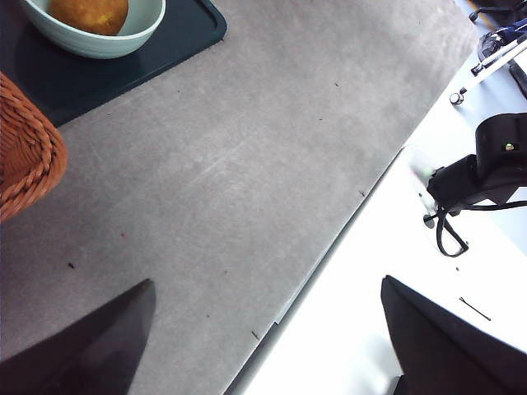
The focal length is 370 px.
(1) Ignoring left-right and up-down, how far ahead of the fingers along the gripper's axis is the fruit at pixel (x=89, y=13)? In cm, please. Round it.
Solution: Something like 24 centimetres.
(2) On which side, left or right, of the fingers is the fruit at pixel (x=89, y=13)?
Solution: That's left.
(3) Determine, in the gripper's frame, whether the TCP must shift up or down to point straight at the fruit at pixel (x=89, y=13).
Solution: It's up.
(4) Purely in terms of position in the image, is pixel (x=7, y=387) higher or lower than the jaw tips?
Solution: Pixel (x=7, y=387) is lower in the image.
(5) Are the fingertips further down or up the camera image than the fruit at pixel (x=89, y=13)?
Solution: The fingertips are further down in the camera image.
